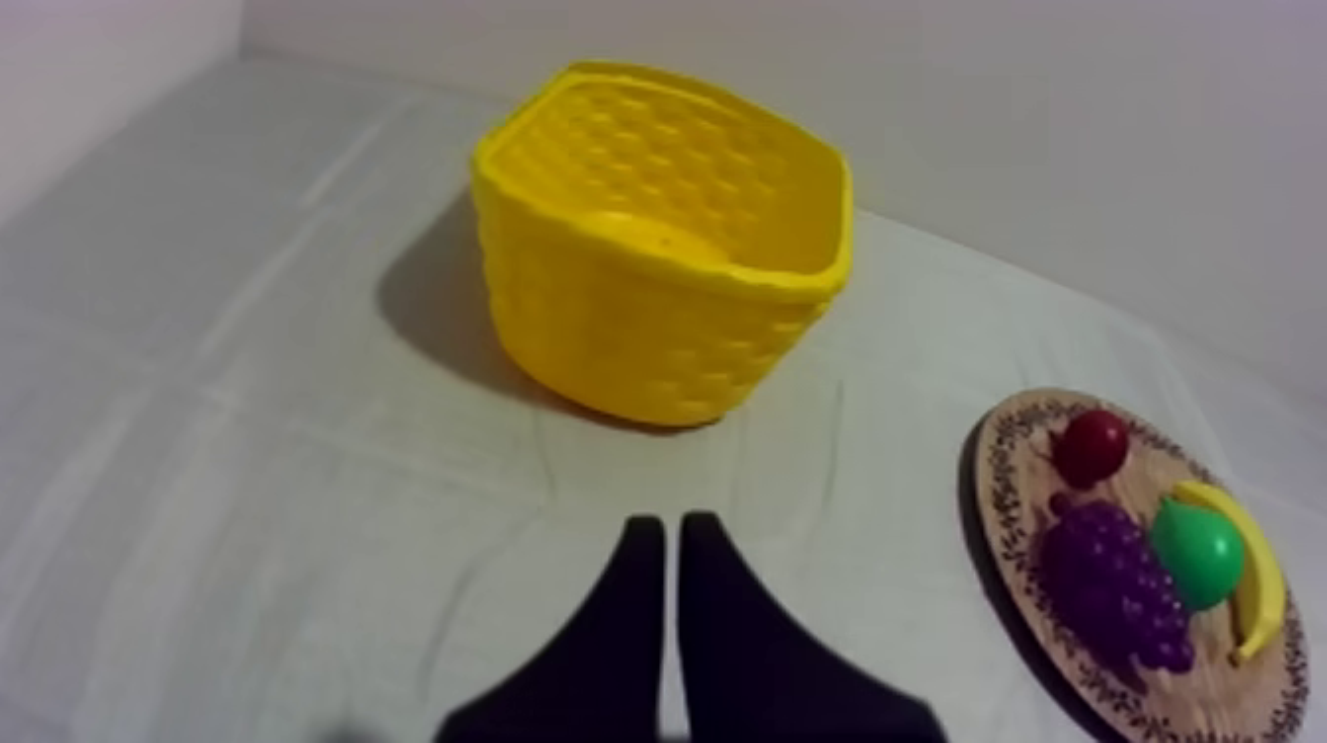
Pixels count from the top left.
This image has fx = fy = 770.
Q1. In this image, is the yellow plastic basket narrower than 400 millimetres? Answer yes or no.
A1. yes

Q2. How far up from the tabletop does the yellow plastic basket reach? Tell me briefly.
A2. It stands 117 millimetres high.

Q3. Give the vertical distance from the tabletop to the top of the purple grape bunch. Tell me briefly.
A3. Its top is 53 millimetres up.

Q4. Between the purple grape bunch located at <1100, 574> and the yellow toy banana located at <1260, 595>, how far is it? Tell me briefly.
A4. Somewhere around 194 millimetres.

